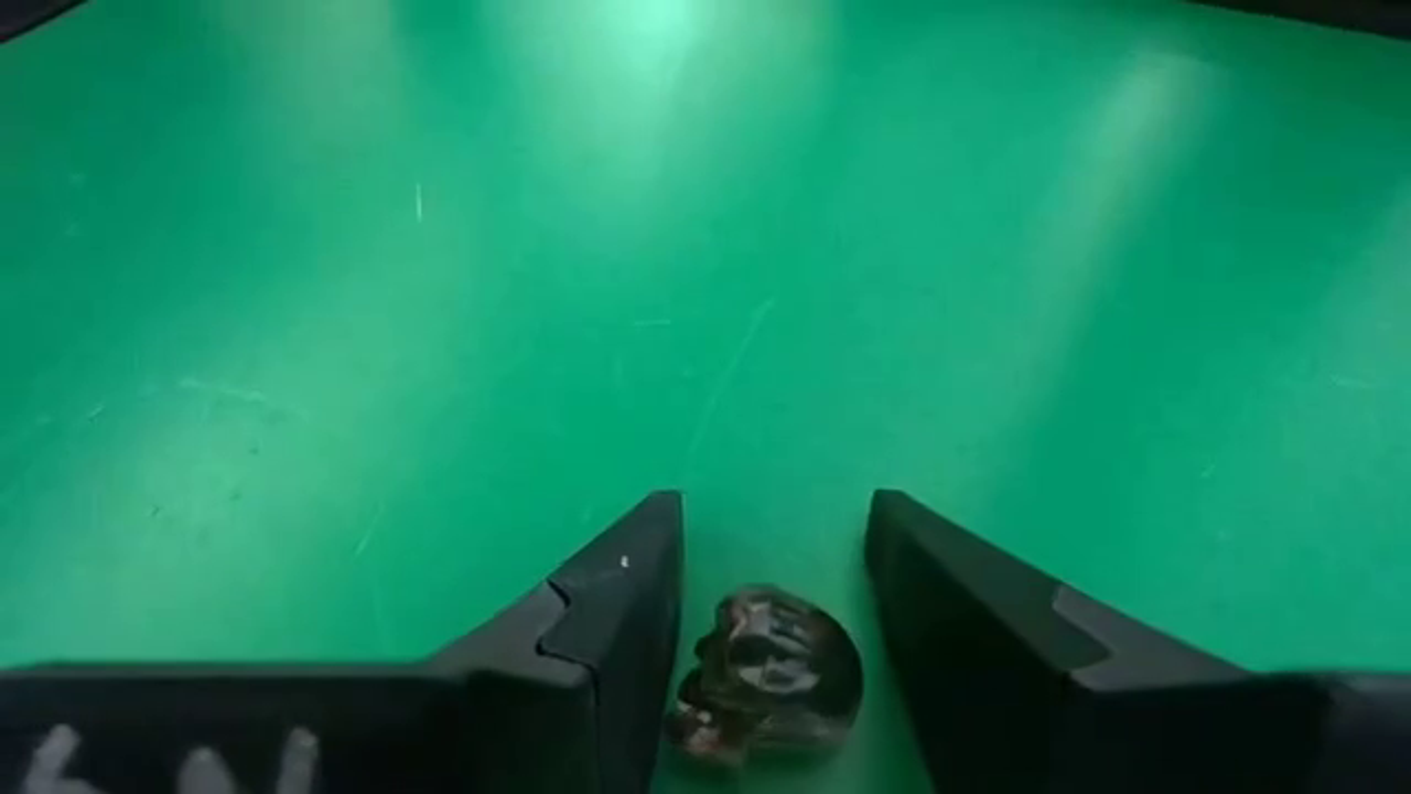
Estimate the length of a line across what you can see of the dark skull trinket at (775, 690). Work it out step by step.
Physical size ≈ 2.0 cm
Endpoints: (697, 659), (852, 722)
Size in pixels = sqrt((852 - 697)^2 + (722 - 659)^2) = 167 px
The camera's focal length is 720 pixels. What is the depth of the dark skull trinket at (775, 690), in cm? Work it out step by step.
Depth = focal length * physical size / size in pixels = 720 * 2.0 / 167 = 8.6 cm
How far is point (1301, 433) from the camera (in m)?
0.117
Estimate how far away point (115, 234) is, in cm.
14.9
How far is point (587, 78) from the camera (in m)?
0.179
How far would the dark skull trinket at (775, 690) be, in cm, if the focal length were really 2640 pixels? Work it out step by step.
Depth = focal length * physical size / size in pixels = 2640 * 2.0 / 167 = 31.6 cm
